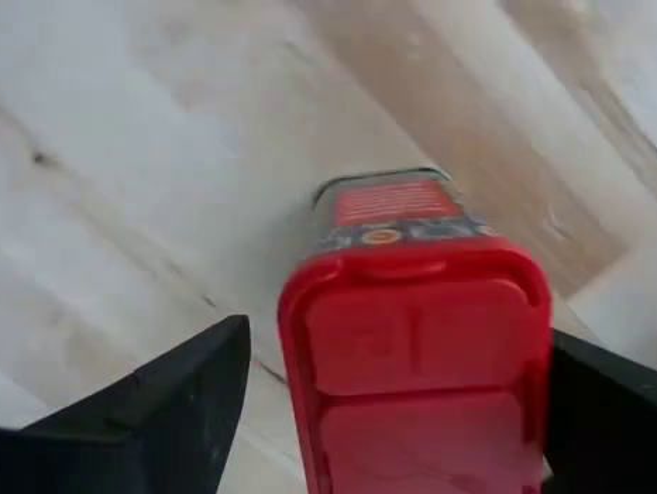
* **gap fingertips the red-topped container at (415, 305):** 3.7 centimetres.
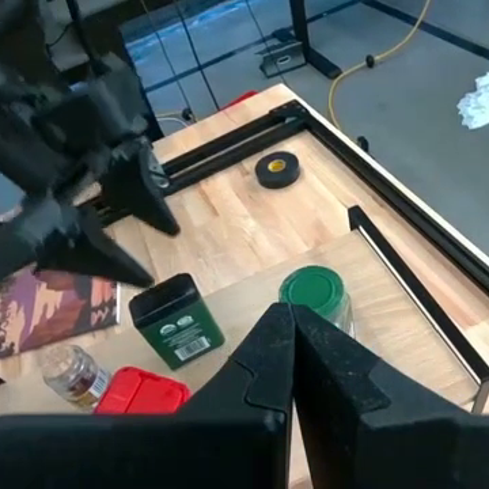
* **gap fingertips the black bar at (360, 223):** 36.1 centimetres.
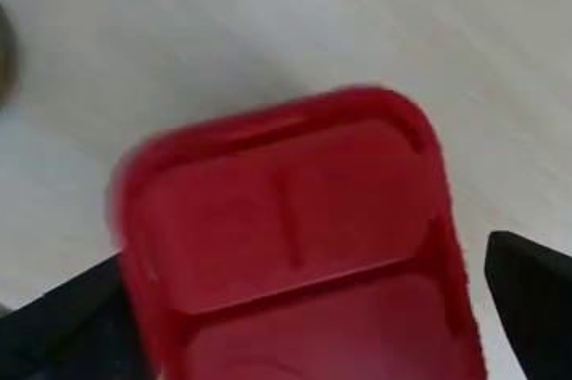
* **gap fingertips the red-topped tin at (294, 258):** 4.0 centimetres.
